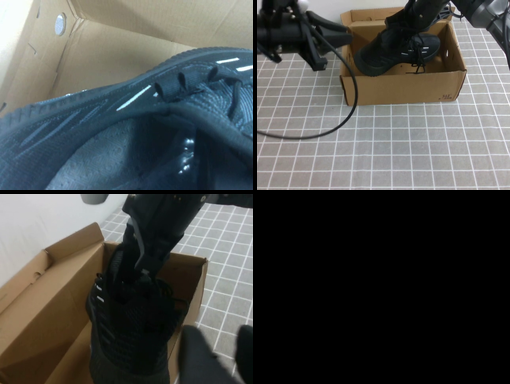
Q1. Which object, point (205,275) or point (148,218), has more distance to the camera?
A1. Point (205,275).

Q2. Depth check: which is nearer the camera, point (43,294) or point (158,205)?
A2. Point (158,205).

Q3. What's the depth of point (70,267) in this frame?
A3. 480 millimetres.

